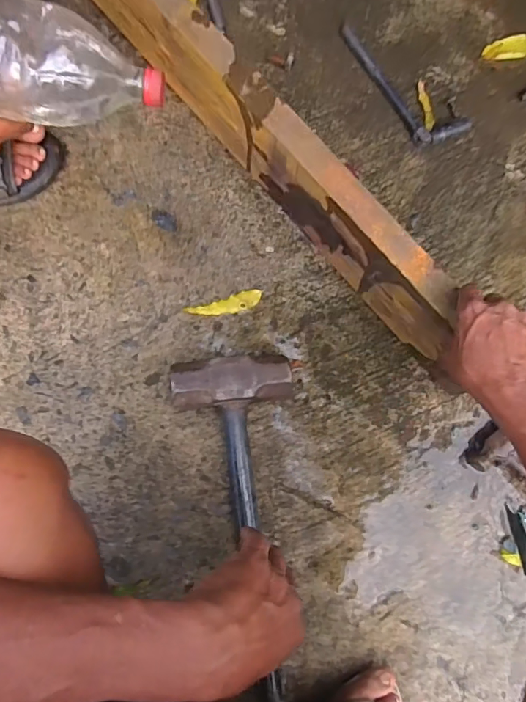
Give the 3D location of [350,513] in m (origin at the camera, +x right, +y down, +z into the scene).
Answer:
(0.119, 0.227, 0.624)

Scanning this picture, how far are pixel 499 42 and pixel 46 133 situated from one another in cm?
72.1

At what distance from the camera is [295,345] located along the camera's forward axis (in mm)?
677

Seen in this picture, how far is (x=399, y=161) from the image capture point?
76.6 centimetres

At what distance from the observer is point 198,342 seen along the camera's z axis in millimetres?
666

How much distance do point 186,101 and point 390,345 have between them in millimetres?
466

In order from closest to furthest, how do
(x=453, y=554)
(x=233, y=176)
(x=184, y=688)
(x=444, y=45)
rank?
1. (x=184, y=688)
2. (x=453, y=554)
3. (x=233, y=176)
4. (x=444, y=45)

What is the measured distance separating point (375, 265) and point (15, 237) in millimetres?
499

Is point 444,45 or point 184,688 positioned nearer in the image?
point 184,688

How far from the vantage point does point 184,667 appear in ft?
0.775

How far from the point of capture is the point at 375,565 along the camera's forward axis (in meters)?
0.611

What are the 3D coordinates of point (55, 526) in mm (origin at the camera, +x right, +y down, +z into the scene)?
(-137, 116, 286)

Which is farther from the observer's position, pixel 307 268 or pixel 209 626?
pixel 307 268

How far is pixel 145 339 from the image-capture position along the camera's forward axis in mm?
655

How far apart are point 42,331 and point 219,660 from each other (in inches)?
20.78

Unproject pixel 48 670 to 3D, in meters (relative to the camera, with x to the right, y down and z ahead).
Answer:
(-0.115, 0.171, 0.223)

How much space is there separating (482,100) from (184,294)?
56.5 centimetres

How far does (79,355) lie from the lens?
63.5cm

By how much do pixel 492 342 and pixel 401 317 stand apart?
0.664ft

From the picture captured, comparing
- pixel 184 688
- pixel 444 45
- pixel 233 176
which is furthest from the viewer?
pixel 444 45

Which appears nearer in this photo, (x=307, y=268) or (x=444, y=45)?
(x=307, y=268)

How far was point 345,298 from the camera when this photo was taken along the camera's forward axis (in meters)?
0.705

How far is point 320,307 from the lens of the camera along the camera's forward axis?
69.4 cm
